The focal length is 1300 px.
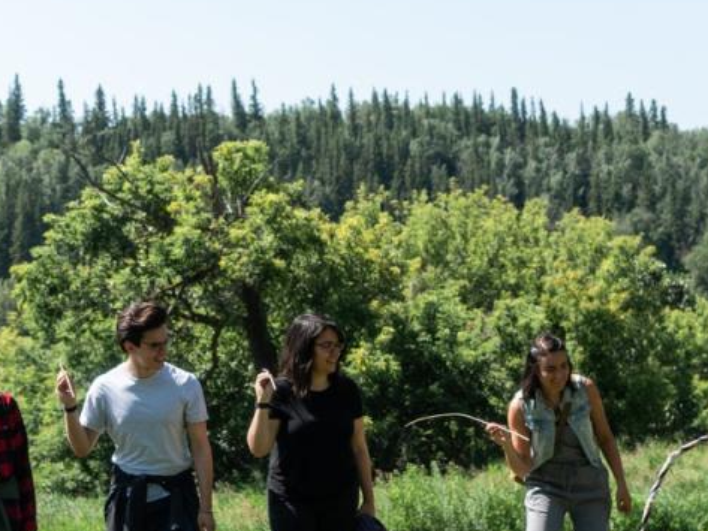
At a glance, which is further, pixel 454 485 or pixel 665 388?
pixel 665 388

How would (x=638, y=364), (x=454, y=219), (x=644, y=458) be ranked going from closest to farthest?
(x=644, y=458)
(x=638, y=364)
(x=454, y=219)

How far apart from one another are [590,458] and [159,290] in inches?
1038

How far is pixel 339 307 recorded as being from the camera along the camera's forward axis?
37.5 metres

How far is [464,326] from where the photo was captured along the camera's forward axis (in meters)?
41.3

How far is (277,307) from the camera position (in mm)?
35428

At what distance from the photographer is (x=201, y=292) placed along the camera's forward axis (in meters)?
34.7

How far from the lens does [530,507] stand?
8445mm

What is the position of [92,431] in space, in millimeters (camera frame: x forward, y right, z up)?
(7459, -1500, -953)

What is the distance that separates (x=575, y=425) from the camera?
8.32m

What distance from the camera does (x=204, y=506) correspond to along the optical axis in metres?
7.53

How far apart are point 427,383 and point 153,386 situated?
32.5 meters

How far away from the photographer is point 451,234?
6947 cm

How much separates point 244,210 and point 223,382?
4.77 meters

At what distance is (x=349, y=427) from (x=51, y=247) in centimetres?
2826

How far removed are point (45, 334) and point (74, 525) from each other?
19923 millimetres

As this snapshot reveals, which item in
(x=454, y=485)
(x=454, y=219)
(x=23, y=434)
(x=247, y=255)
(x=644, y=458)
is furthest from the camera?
(x=454, y=219)

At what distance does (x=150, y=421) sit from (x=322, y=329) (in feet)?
3.67

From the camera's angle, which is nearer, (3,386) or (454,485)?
(454,485)

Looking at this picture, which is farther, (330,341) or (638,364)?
(638,364)

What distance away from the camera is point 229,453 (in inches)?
1355

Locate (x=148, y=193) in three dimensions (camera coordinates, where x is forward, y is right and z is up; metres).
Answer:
(35.94, -5.60, 1.95)

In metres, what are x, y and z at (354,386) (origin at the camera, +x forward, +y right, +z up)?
(7.80, 0.00, -0.73)
